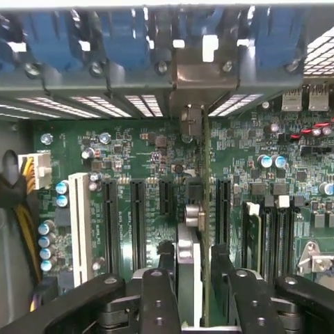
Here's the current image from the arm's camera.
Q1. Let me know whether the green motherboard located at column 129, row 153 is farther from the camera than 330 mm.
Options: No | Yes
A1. No

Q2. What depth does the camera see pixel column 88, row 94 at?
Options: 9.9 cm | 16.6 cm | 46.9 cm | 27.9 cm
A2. 9.9 cm

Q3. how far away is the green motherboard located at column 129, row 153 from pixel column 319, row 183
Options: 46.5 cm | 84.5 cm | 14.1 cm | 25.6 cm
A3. 14.1 cm

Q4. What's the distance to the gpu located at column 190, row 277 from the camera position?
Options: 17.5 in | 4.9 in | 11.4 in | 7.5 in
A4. 4.9 in

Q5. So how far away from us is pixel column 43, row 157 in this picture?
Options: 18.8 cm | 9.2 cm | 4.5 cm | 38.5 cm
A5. 18.8 cm

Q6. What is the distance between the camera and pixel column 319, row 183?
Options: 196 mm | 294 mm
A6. 196 mm

